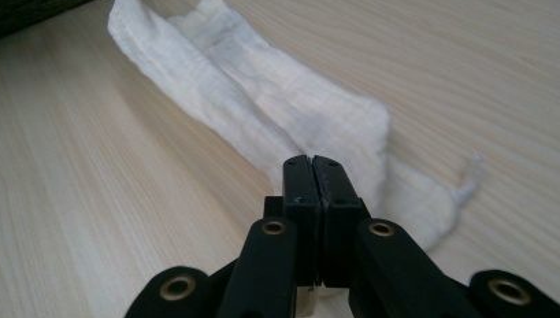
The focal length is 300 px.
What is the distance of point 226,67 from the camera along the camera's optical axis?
0.231 meters

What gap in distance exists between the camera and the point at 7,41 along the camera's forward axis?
306 mm

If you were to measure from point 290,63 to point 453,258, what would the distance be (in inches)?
6.13

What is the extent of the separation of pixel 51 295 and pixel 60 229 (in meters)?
0.038

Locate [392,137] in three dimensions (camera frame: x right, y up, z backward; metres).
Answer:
(0.073, 0.014, -0.194)

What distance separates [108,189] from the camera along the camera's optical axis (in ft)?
0.621

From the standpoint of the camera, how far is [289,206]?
0.076 m

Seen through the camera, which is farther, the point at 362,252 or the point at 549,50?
the point at 549,50

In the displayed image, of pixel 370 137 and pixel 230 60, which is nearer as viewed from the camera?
pixel 370 137

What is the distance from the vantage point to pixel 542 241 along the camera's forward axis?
15.0 cm

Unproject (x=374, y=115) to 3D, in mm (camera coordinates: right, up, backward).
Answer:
(52, 24, -163)

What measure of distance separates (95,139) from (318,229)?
203 mm

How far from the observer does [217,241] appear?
16.4 centimetres

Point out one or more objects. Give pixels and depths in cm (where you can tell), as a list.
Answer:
- cloth [264, 96]: 20.0 cm
- loose thread [467, 181]

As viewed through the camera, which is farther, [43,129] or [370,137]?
[43,129]

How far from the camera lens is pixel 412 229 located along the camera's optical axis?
159 millimetres

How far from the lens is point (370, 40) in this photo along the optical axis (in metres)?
0.251

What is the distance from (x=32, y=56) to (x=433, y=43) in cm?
36.9
